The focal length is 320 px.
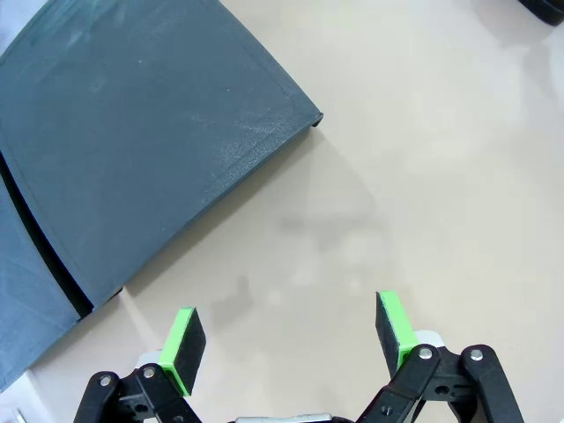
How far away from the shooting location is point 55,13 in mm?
181

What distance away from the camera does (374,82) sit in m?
0.25

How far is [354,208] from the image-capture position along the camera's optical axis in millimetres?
241

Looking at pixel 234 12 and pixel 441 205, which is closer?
pixel 441 205

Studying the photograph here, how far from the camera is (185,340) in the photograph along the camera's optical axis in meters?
0.12

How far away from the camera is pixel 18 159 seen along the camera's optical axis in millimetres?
194

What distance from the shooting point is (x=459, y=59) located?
0.776ft

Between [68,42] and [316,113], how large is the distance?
8.08 inches

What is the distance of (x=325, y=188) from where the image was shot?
246 mm

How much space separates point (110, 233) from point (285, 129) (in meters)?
0.14

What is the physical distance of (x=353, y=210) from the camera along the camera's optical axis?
241mm

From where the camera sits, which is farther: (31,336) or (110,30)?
(31,336)

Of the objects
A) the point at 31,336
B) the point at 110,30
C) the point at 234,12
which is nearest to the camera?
the point at 110,30

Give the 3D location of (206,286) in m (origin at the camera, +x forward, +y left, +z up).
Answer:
(0.253, 0.064, -0.057)

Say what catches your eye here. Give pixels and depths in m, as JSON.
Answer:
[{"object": "stand", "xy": [133, 150], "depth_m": 0.193}, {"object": "counter", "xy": [432, 176], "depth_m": 0.233}]

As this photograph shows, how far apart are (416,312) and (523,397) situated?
5.95 inches

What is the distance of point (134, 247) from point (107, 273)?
0.03 metres

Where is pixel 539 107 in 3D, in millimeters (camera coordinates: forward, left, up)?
(219, -242, 104)
